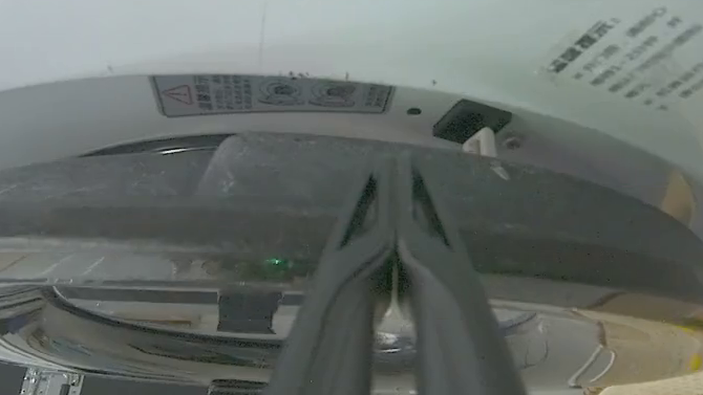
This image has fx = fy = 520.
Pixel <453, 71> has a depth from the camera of twelve centimetres.
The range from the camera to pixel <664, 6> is ten centimetres.
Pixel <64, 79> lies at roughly twelve centimetres from the camera.
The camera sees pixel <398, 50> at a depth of eleven centimetres.
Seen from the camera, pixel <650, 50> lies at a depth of eleven centimetres.
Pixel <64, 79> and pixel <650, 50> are fourteen centimetres apart.
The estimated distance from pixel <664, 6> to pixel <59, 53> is thirteen centimetres.
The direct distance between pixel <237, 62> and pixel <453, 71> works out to five centimetres.
